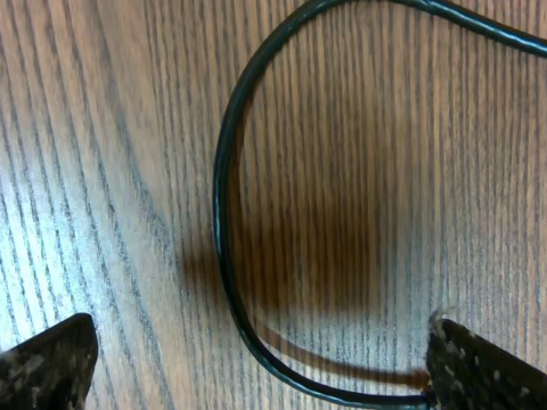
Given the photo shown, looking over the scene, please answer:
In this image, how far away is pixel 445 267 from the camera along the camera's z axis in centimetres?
12.8

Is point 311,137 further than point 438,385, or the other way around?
point 311,137

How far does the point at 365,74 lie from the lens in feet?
0.39

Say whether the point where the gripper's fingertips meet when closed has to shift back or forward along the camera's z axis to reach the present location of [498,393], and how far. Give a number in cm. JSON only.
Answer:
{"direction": "back", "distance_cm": 2.7}

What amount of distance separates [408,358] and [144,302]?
0.311ft

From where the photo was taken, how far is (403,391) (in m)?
0.13

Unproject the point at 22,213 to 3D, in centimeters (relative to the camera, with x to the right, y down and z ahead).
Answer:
(-8.4, 0.3, 12.1)

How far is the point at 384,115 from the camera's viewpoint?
120 millimetres

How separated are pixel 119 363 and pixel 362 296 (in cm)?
8.9

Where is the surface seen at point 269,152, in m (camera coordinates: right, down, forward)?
(-0.001, -0.017, 0.121)

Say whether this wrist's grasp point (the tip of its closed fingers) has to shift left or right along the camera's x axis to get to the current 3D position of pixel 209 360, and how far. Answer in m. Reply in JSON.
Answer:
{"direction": "left", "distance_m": 0.020}

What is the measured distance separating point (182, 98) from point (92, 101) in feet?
0.10

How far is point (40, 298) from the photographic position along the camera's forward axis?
125 millimetres

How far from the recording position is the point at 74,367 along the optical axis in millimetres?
85

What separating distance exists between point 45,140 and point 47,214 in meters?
0.02

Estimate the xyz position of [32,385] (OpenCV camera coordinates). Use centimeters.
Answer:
(-4.7, 3.5, 7.0)

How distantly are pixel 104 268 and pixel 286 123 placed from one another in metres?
0.08

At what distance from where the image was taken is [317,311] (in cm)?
12.8

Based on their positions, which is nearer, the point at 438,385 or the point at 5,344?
the point at 438,385

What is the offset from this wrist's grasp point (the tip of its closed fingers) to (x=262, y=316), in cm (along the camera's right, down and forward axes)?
(-0.1, 0.4, 3.3)

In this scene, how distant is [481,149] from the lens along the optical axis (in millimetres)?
123

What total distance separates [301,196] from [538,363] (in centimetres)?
10.5

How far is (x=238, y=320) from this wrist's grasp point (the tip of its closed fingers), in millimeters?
32

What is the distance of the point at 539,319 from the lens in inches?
5.17
